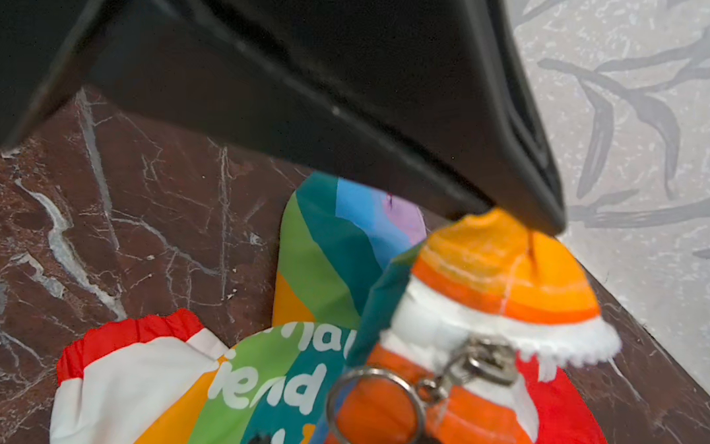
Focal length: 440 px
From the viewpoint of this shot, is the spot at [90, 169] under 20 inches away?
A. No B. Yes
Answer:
B.
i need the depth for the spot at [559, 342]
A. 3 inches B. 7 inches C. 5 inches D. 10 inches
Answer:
A.
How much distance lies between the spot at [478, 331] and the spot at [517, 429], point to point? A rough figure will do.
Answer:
1 inch.
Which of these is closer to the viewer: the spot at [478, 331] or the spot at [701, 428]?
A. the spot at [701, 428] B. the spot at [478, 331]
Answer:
B.
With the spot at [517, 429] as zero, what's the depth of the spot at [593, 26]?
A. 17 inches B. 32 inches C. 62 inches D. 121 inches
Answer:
A.
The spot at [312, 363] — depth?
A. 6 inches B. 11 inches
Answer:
B.
